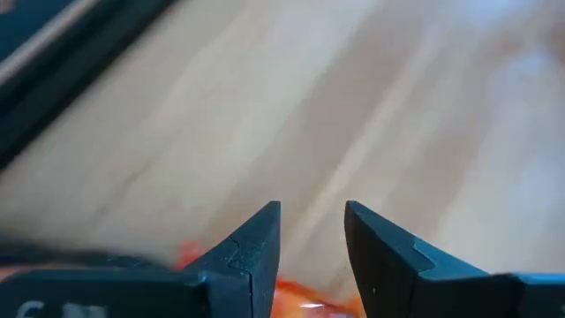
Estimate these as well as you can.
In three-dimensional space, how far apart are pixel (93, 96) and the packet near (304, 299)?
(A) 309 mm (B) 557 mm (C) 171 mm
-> (C)
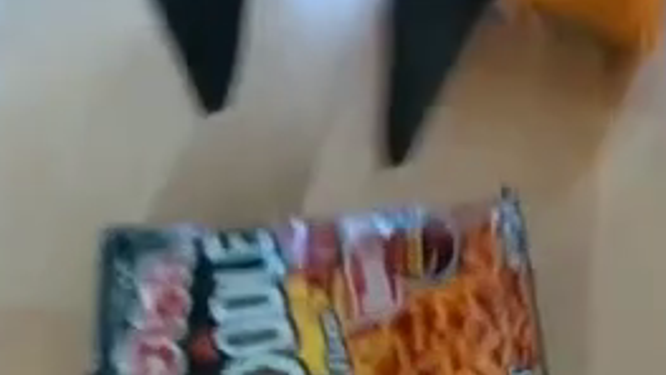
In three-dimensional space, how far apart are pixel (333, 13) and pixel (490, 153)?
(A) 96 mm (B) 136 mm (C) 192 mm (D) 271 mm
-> (A)
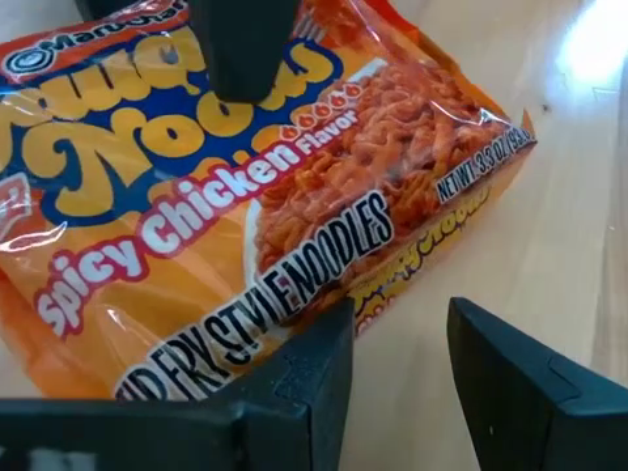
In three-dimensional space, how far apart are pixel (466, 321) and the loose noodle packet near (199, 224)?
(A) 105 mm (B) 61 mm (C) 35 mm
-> (B)
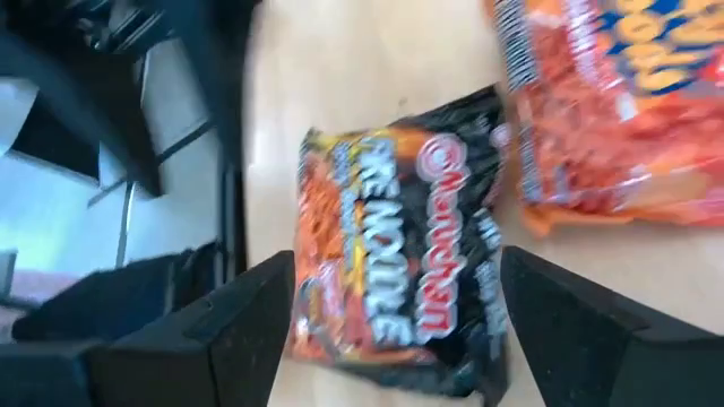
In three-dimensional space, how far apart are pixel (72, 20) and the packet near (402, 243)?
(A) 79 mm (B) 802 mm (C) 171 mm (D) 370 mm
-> (C)
